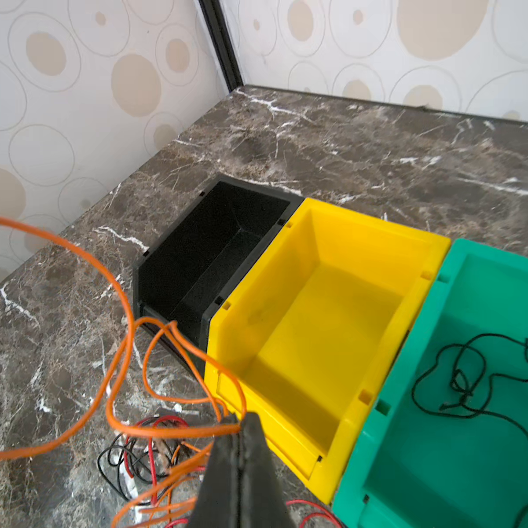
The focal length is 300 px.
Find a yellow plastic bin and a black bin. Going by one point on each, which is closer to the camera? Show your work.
Yellow plastic bin: at (312, 323), depth ≈ 28.5 cm
Black bin: at (188, 272), depth ≈ 35.3 cm
Depths: 28.5 < 35.3
Answer: yellow plastic bin
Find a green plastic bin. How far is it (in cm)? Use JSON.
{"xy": [444, 471], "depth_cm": 19.4}
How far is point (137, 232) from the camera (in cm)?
47.7
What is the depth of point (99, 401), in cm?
31.0
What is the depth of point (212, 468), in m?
0.07
